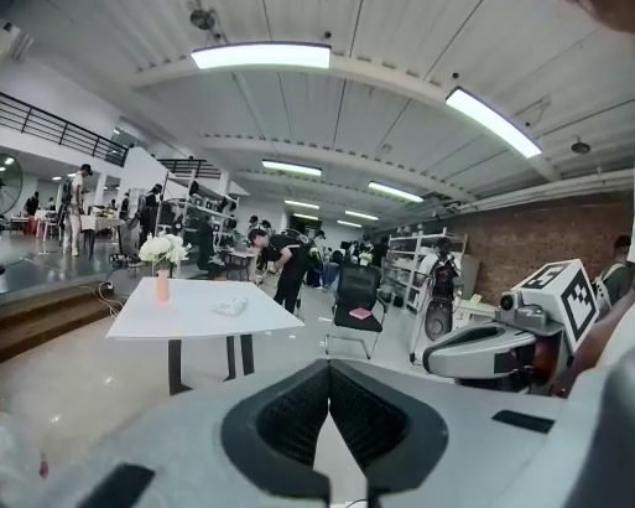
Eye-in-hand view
**Question:** Can you estimate how far the surface at (468, 167) is from the surface at (306, 140)?
a) 287 centimetres
b) 160 centimetres
**Answer:** a

**Question:** Tell me the distance between the camera and the surface at (206, 351).
a) 294 centimetres
b) 147 centimetres
**Answer:** b

**Question:** How far does the camera sit from the surface at (365, 353)?
a) 200 centimetres
b) 384 centimetres
**Answer:** a

**Question:** From where this photo was taken, how far away is the surface at (468, 167)?
a) 86 centimetres
b) 253 centimetres
c) 51 centimetres
d) 148 centimetres
**Answer:** b

**Question:** Next, the distance between the surface at (446, 133) and the surface at (406, 231).
a) 97 centimetres
b) 716 centimetres
c) 189 centimetres
d) 368 centimetres
**Answer:** d

